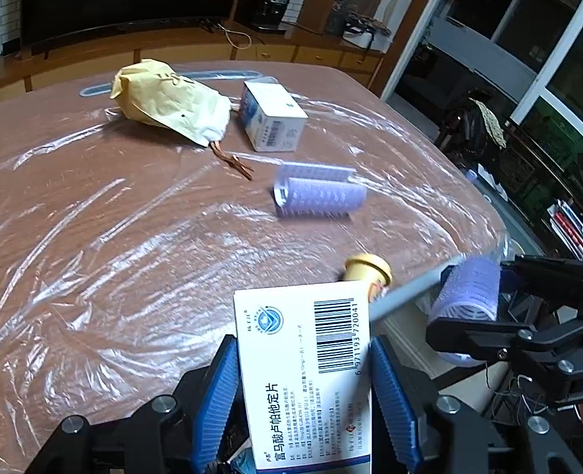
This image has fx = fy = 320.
Q1. Depth estimate for the spot at [216, 212], please. (Unit: mm) Return JSON.
A1. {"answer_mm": 243}

Q2. Depth-wise, which is further back, the spot at [344, 229] or the spot at [332, 382]? Return JSON.
A2. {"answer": "spot at [344, 229]"}

Q3. What's the 3D distance the spot at [321, 14] to the spot at [351, 112] (mm)? Return JSON.
A3. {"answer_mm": 2293}

Q4. Which of these is closer to the viewer: the spot at [321, 14] or the spot at [457, 50]? Return JSON.
A4. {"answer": "spot at [321, 14]"}

Q5. Which is closer: the spot at [318, 407], the spot at [351, 112]? Return JSON.
A5. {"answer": "spot at [318, 407]"}

